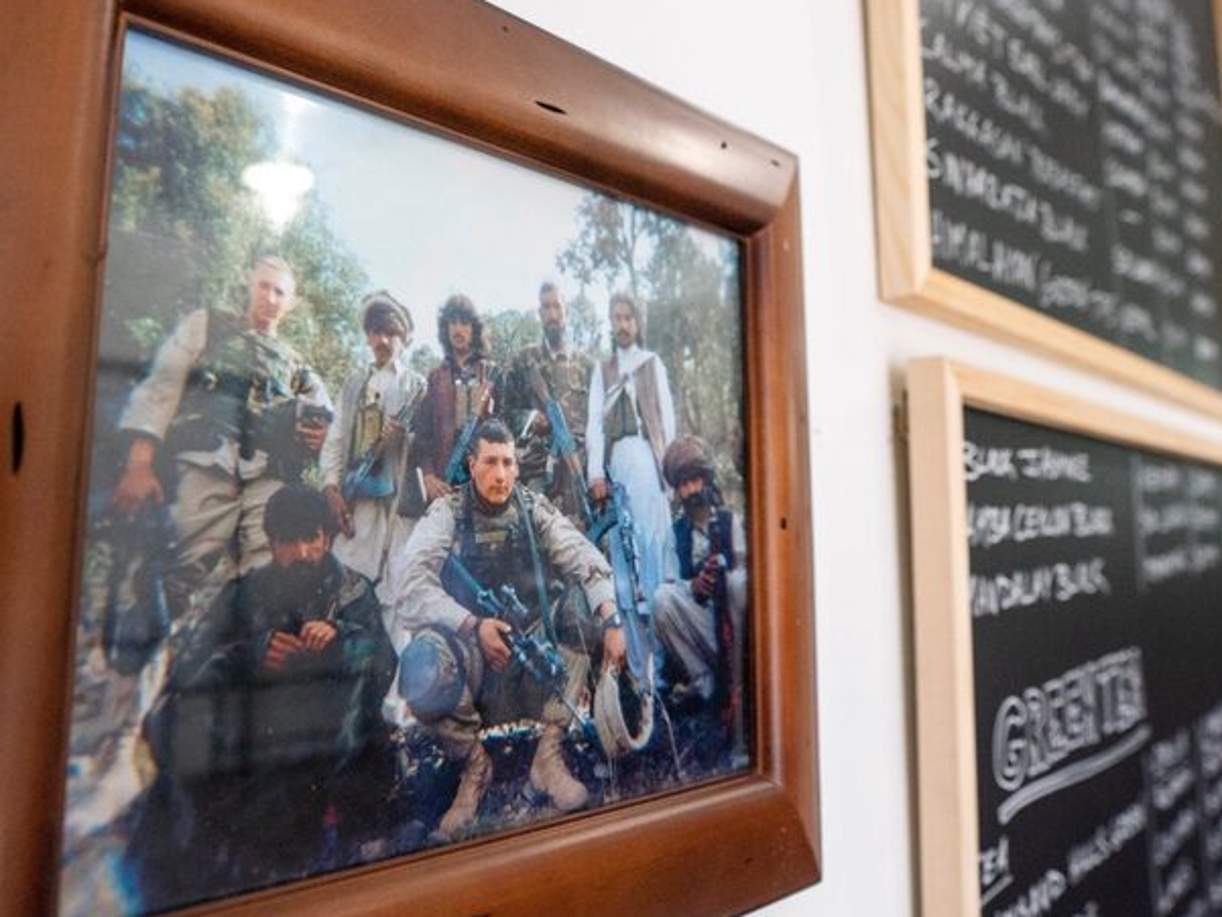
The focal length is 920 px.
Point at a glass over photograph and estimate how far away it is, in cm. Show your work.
Location: (389, 499)
Endpoints: (358, 865), (413, 133)
Size in pixels = sqrt((413 - 358)**2 + (865 - 133)**2) = 734 px
True size ~ 19.5 cm
Depth = focal length * true size / size in pixels = 920 * 19.5 / 734 = 24.4 cm
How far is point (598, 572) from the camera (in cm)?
28.9
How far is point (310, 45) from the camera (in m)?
0.237
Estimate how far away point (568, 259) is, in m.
0.294
